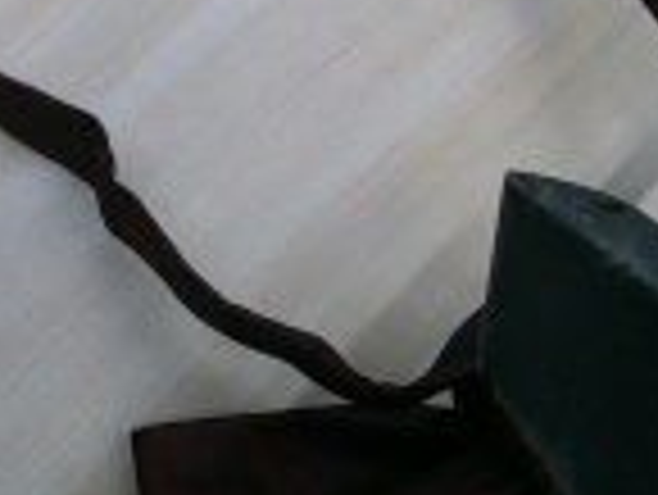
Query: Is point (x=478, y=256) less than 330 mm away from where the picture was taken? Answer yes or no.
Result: Yes.
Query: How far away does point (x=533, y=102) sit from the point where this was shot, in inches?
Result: 6.9 in.
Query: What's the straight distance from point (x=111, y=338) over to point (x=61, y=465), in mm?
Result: 20 mm.
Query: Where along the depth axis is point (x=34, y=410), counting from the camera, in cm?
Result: 14.4 cm.
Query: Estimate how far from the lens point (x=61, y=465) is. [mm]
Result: 142 mm.
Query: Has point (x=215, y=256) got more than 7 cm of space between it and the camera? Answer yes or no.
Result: Yes.
